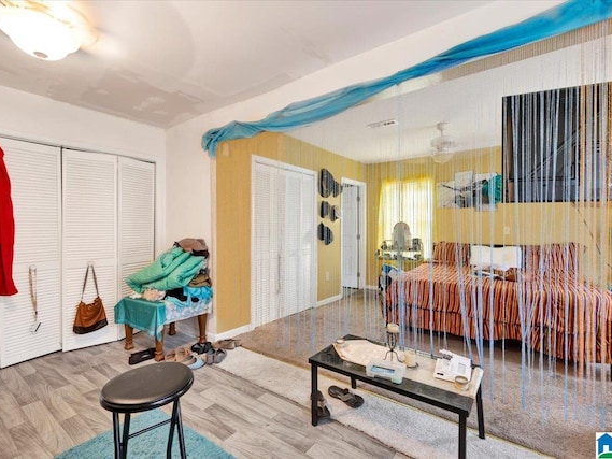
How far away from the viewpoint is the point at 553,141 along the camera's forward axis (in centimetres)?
144

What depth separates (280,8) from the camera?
1.62 m

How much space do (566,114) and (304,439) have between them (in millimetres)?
2240

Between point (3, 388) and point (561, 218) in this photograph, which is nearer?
point (561, 218)

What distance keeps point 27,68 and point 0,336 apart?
2.23 metres

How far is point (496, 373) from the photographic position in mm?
2277

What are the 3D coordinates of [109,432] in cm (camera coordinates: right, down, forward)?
(-118, 122, 181)

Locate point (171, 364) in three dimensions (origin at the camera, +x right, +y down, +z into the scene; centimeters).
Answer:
(-65, 66, 144)

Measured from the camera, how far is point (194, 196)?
3.31 meters

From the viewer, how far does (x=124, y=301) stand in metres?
2.94

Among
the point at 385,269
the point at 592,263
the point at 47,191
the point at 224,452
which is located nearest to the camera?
the point at 592,263

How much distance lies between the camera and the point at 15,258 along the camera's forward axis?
2.67m

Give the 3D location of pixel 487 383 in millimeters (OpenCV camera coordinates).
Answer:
(1384, 1167, 2125)

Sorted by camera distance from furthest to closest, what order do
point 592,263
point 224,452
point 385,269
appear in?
1. point 385,269
2. point 224,452
3. point 592,263

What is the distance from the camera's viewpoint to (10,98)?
2655 millimetres

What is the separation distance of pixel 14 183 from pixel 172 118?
1.50 metres

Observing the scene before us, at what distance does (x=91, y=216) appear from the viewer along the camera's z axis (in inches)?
122

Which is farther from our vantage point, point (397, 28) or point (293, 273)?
point (293, 273)

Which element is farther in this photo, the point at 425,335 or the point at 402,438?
the point at 425,335

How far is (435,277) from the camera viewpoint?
2097 mm

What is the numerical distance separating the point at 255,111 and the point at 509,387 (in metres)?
3.13

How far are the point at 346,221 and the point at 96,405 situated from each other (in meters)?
2.31

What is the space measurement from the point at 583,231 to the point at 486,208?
478mm
